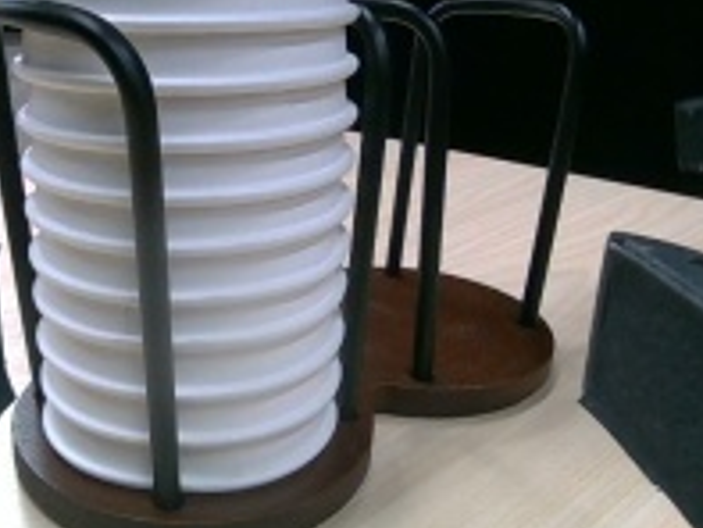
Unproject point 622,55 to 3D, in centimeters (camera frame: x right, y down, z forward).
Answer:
(37.3, -29.5, 115.2)

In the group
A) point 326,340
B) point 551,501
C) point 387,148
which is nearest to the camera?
point 326,340

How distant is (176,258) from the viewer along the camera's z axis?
6.75 inches

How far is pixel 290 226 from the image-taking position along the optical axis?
181 mm

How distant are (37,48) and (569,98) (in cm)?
18.9

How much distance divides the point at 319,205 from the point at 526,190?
0.39m

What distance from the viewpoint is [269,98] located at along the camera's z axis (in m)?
0.17

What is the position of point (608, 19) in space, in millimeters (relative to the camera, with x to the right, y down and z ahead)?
(357, -348, 1156)

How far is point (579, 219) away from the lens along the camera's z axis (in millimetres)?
490

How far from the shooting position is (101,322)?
179 mm

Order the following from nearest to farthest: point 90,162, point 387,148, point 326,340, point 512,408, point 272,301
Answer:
point 90,162
point 272,301
point 326,340
point 512,408
point 387,148

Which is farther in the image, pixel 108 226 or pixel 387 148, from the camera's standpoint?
pixel 387 148

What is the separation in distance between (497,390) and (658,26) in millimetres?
979

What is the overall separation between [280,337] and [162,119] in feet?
0.20

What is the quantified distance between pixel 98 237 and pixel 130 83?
43mm

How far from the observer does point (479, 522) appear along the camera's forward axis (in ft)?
0.71

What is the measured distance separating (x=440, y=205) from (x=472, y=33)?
1.14 metres

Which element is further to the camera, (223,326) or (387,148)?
(387,148)

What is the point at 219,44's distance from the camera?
0.518ft

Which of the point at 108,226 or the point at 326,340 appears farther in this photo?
the point at 326,340

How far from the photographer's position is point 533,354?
0.29 m

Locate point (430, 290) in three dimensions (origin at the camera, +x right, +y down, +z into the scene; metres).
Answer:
(0.024, 0.008, 0.254)

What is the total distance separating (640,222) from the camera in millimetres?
492
